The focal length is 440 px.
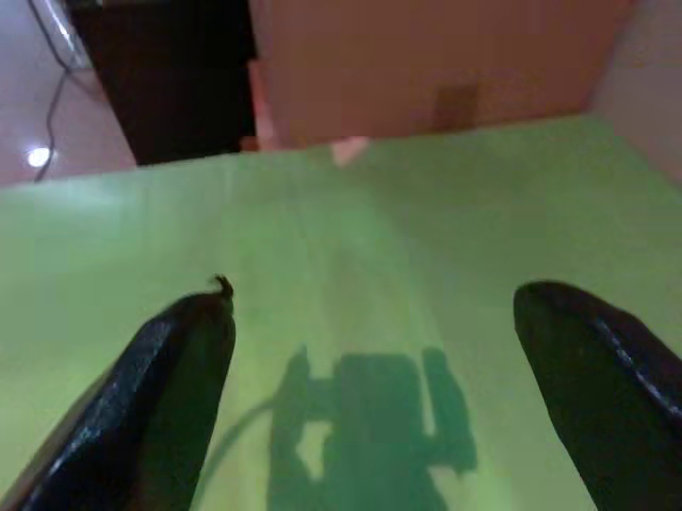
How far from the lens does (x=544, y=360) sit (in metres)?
0.090

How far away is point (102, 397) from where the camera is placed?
61 millimetres

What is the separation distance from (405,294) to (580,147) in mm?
245

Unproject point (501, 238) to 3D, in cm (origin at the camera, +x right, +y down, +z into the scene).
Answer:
(11.7, -1.2, 32.3)

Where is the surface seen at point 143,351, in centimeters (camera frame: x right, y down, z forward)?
(-3.2, 1.6, 6.9)

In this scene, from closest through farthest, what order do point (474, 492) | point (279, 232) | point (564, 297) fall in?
1. point (564, 297)
2. point (474, 492)
3. point (279, 232)

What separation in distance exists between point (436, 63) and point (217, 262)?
0.793 feet

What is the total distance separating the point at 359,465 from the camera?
0.716 feet

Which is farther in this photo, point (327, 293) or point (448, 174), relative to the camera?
point (448, 174)

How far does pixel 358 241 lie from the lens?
32.0cm

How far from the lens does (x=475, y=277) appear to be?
29.9 centimetres

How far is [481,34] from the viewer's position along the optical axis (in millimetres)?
351

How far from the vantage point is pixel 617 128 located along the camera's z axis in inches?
16.23

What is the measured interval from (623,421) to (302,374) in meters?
0.200

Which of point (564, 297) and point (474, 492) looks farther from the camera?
point (474, 492)

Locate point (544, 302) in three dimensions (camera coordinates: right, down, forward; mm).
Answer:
(41, 10, 88)

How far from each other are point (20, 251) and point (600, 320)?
0.368 m

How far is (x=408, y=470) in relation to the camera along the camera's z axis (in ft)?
0.713

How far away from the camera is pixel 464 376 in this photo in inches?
9.87

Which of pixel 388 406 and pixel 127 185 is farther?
pixel 127 185

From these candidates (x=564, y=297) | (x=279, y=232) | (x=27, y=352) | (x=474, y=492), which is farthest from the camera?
(x=279, y=232)

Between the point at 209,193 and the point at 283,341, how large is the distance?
15.6 cm

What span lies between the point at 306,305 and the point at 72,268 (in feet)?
0.553
